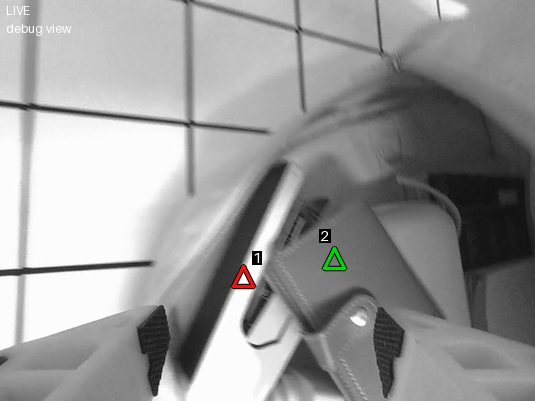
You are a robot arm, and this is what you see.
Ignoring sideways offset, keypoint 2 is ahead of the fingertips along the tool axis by 86 mm.
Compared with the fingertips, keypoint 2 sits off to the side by 37 mm to the right.
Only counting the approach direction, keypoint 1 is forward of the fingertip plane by 79 mm.
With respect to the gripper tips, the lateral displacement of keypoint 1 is 14 mm to the left.
